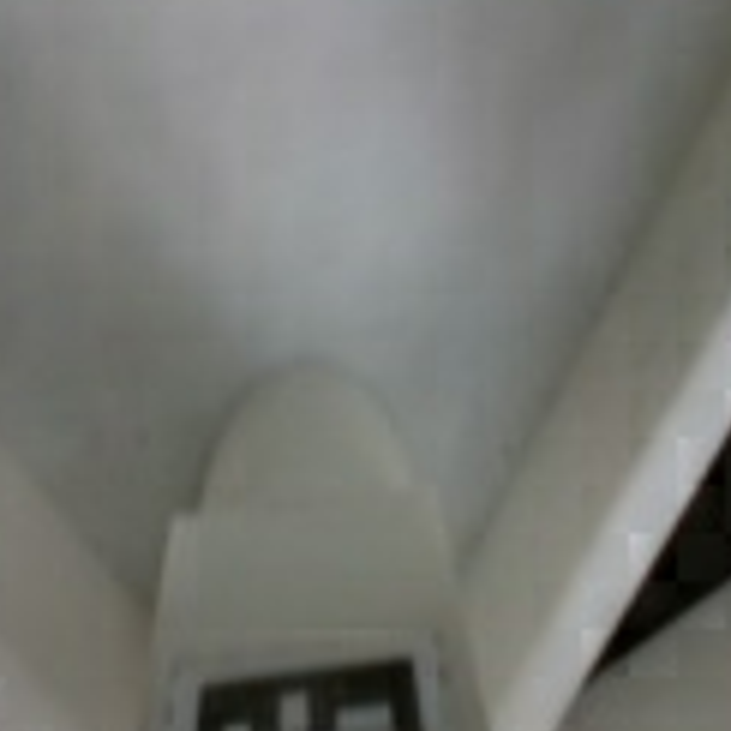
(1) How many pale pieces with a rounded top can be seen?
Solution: There is one pale piece with a rounded top.
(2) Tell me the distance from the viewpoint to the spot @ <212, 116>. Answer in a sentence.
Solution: Judging by eye, the spot @ <212, 116> is 12.6 centimeters from the camera.
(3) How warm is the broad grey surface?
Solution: I can't tell its temperature from a photo.
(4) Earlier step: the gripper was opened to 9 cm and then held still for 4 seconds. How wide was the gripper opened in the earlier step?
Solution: 9 cm
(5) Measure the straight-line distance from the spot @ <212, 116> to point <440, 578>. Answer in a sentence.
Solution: The real-world distance between the spot @ <212, 116> and point <440, 578> is approximately 5.0 centimeters.
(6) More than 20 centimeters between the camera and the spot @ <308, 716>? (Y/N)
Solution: N
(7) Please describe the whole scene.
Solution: The blurry view is mostly a plain grey surface, with a pale, round-topped piece at the bottom in front of it. Below that is a framed dark area with lighter patches in it. A pale strip slants along the right side, next to a dark gap.
